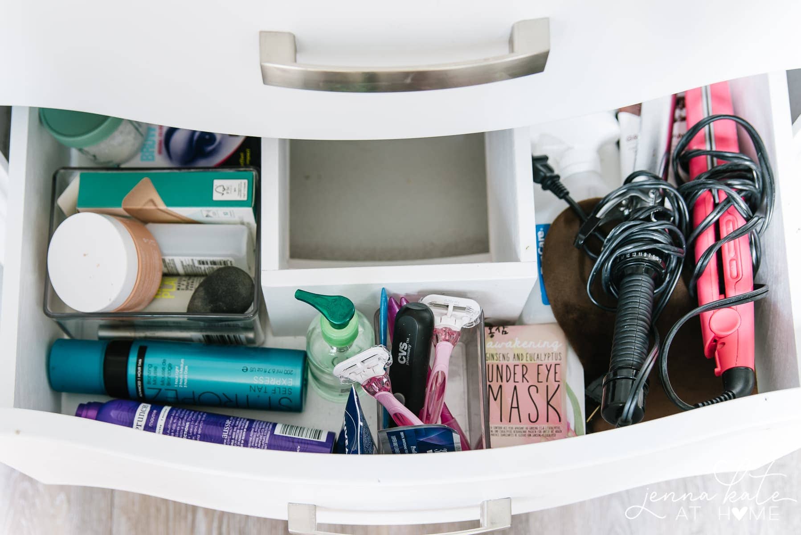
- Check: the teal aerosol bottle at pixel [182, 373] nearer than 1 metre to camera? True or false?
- true
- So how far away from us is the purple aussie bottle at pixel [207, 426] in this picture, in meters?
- 0.683 metres.
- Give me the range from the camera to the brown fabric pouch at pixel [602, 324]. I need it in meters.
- Estimated at 0.714 metres.
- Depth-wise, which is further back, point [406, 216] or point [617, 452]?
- Point [406, 216] sits farther back.
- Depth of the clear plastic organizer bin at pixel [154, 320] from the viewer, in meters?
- Roughly 0.689 metres from the viewpoint.
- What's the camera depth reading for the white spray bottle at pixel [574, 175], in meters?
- I'd say 0.753 metres.
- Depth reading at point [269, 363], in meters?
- About 0.698 metres from the camera.
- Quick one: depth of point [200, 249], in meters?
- 0.693 metres, roughly.
